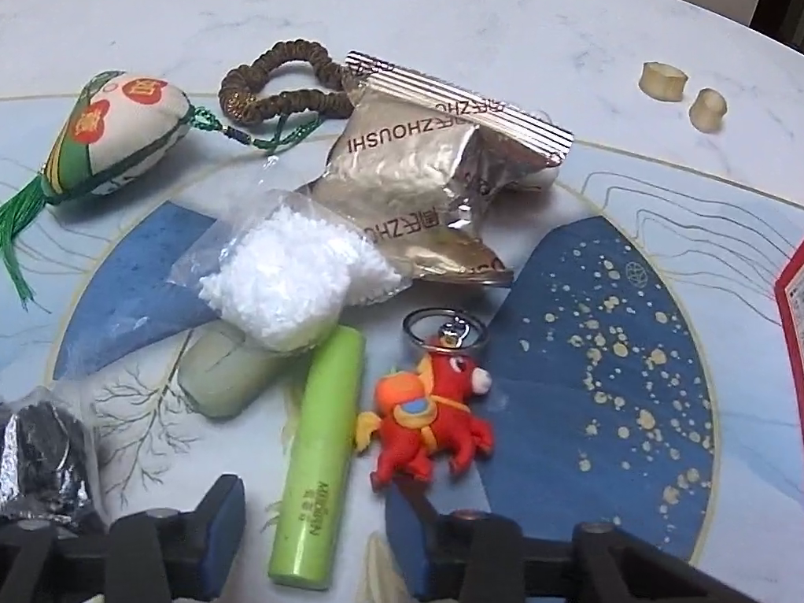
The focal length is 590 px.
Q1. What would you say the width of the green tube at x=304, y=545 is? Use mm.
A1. 17 millimeters

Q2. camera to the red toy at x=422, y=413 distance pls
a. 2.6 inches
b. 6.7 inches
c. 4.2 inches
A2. b

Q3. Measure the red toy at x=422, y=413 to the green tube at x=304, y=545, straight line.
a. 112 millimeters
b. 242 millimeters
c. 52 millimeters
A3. c

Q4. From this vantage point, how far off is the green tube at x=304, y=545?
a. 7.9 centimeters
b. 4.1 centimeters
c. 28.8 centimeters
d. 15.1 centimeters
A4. d

